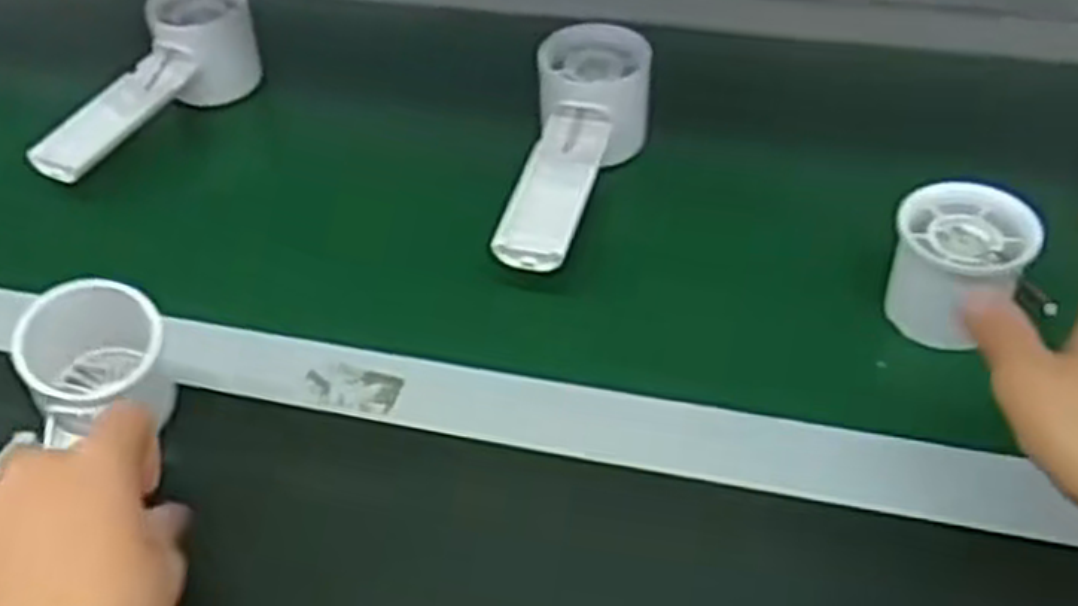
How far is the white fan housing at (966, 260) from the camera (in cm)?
51.6
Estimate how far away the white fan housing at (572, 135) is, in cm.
58.8
